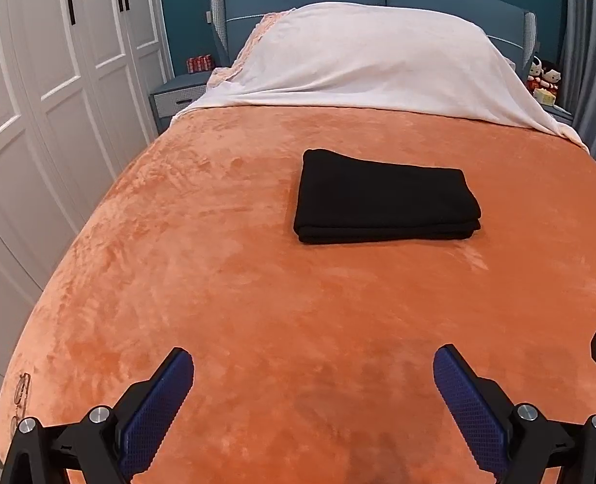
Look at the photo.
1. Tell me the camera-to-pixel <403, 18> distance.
Around 33 inches
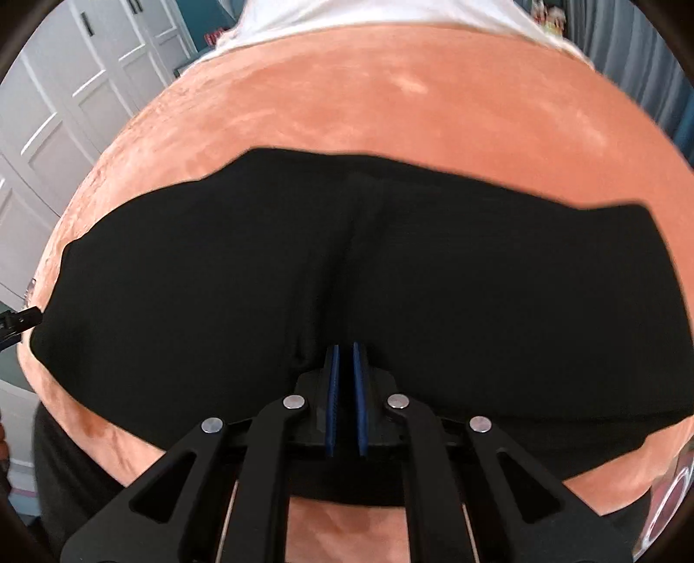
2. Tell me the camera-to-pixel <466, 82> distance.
Around 11 inches
